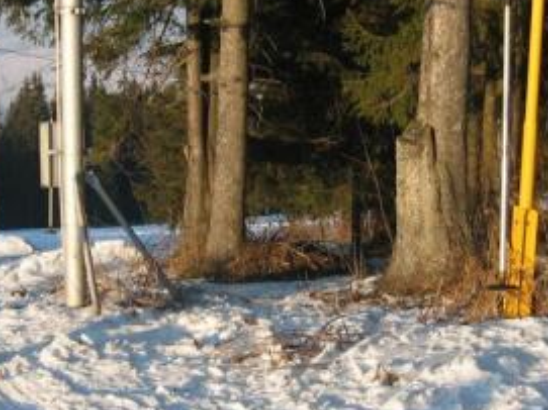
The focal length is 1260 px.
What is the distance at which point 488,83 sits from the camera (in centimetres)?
2198

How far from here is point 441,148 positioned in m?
13.6

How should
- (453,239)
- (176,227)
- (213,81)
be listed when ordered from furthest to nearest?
1. (176,227)
2. (213,81)
3. (453,239)

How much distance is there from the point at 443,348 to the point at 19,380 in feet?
11.5

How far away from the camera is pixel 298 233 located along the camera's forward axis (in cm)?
2345

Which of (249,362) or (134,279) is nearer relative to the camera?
(249,362)

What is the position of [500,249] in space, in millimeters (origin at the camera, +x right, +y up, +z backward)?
(2154, -423, -12354)

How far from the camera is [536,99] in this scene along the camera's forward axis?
40.2ft

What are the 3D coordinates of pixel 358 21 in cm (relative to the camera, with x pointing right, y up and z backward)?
(138, 302, -2086)

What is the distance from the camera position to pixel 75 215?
582 inches

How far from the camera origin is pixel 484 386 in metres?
8.89

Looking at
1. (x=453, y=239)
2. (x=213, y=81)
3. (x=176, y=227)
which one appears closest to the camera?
(x=453, y=239)

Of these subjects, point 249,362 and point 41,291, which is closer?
point 249,362

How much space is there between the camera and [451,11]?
13445 mm

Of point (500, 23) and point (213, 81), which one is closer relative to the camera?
point (500, 23)

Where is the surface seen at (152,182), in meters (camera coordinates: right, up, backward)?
(-3.97, 0.73, -41.05)

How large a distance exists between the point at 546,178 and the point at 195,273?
7.32 m

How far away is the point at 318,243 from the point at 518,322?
1086 centimetres

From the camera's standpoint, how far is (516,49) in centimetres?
1898

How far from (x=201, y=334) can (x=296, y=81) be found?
12.6 metres

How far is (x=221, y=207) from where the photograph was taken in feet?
68.2

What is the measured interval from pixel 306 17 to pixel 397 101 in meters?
4.97

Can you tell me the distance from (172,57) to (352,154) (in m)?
4.82
